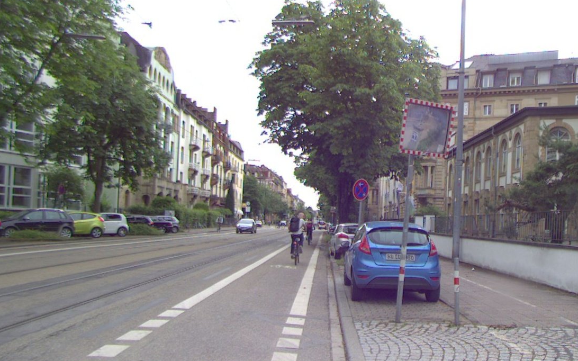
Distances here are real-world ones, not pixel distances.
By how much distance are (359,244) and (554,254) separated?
192 inches

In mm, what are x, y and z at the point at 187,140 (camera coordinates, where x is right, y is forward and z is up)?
(-14683, 81402, 5674)

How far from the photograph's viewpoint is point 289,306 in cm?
855

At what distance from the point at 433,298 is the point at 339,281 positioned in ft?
10.1

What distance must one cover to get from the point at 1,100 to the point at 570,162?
2596 cm

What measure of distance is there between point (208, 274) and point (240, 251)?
8330mm

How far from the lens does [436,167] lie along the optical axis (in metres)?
57.7

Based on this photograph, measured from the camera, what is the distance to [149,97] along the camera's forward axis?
136 feet

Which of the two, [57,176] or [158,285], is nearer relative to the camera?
[158,285]

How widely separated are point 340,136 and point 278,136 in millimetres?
19812

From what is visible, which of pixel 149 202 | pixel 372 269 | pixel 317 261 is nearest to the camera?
pixel 372 269

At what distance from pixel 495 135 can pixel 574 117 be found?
270 inches

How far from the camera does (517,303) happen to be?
8610 mm

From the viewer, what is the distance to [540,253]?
1164 cm

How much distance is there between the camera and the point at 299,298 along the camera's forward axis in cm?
942

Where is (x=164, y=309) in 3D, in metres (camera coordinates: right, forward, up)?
(-1.74, 7.65, -1.77)

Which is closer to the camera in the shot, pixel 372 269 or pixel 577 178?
pixel 372 269

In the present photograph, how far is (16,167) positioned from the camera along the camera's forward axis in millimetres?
41188

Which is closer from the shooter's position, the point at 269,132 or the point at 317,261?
the point at 317,261

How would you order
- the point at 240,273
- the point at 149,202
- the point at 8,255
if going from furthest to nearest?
the point at 149,202 > the point at 8,255 > the point at 240,273

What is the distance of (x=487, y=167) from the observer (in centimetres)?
3531

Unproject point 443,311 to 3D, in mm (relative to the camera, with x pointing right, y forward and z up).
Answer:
(2494, 8042, -2025)

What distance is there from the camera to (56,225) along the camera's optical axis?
26.7 metres
